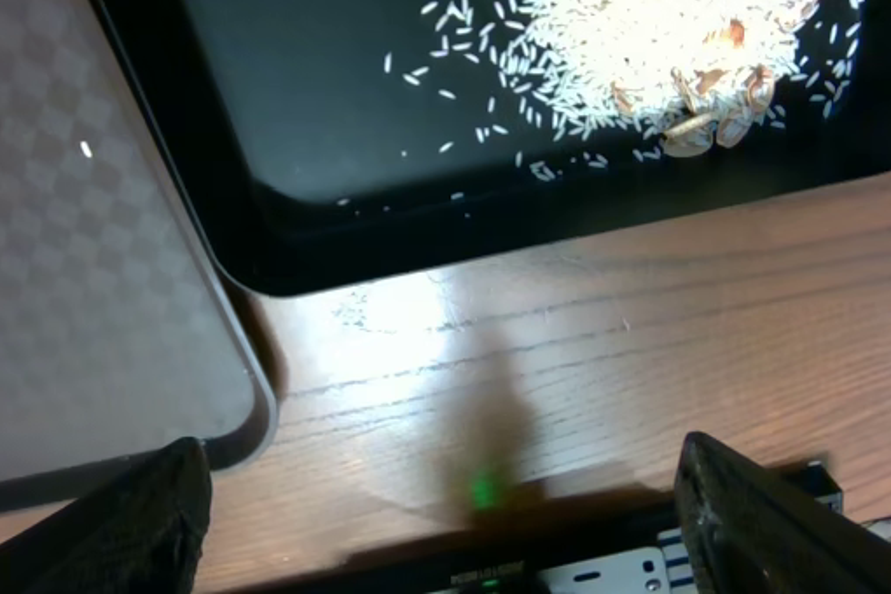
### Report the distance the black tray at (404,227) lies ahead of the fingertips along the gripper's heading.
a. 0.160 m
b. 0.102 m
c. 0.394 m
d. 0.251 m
a.

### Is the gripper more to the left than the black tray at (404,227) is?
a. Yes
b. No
b.

